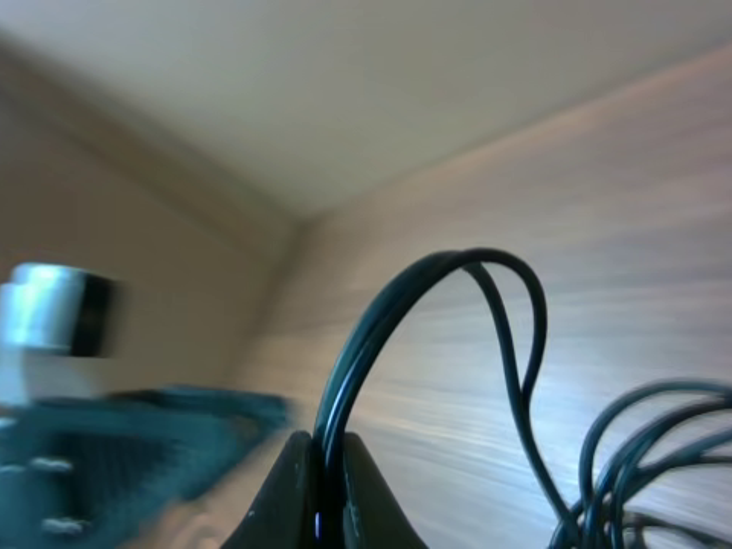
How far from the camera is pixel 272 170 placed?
36.01 inches

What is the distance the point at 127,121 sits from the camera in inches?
35.25

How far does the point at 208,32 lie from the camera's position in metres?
0.644

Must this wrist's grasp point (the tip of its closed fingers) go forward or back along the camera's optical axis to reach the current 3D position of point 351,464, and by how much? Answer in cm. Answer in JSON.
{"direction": "back", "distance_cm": 1.9}

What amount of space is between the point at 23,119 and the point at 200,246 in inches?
14.72

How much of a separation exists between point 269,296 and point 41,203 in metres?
0.443

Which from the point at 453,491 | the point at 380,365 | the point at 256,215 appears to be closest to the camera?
the point at 453,491

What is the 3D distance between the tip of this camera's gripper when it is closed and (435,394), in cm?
41.2

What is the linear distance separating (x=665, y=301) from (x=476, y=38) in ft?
1.062

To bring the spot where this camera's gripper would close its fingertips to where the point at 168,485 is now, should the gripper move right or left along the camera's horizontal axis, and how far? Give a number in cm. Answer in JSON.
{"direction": "left", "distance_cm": 6.2}

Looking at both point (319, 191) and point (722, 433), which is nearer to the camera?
point (722, 433)

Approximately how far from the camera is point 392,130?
27.52 inches

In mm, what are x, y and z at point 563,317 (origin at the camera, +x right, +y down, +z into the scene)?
(161, 36, 420)

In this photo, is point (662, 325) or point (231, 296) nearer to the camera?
point (662, 325)

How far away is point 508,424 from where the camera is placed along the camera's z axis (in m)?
0.411

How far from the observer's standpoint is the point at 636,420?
336mm

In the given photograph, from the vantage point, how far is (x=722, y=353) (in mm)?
318

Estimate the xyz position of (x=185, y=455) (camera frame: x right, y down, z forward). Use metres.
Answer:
(-0.064, 0.064, 0.171)

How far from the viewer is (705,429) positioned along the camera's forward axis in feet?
0.996

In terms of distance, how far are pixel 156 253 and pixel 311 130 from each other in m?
0.393

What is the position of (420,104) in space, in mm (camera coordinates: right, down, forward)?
(68, -217, 636)

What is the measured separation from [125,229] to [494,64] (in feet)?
2.278

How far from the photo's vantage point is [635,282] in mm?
386

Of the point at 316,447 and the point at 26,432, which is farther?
the point at 26,432

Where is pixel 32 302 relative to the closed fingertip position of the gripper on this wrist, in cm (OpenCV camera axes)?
(-14.5, -2.2, 11.9)

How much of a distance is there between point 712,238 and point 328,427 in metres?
0.368

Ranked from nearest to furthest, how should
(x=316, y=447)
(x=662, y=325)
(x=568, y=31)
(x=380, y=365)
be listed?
(x=316, y=447)
(x=662, y=325)
(x=568, y=31)
(x=380, y=365)
